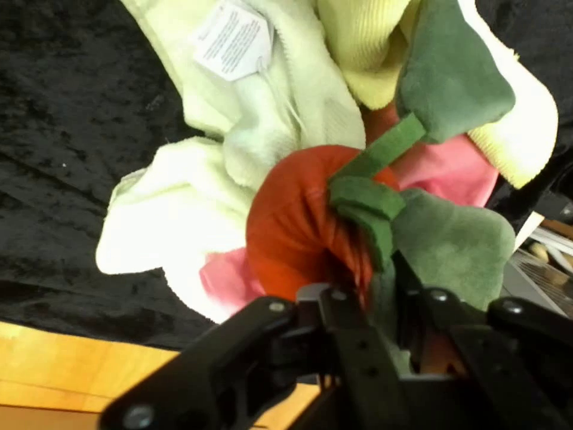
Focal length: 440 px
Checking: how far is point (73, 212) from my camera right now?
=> approx. 314 mm
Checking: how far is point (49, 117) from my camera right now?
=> approx. 280 mm
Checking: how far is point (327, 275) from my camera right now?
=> approx. 150 mm
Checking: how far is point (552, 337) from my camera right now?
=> approx. 107 mm
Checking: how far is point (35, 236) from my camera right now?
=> approx. 320 mm
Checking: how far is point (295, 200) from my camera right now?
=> approx. 153 mm
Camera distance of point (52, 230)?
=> approx. 319 mm
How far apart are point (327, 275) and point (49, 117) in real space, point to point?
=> approx. 227 mm
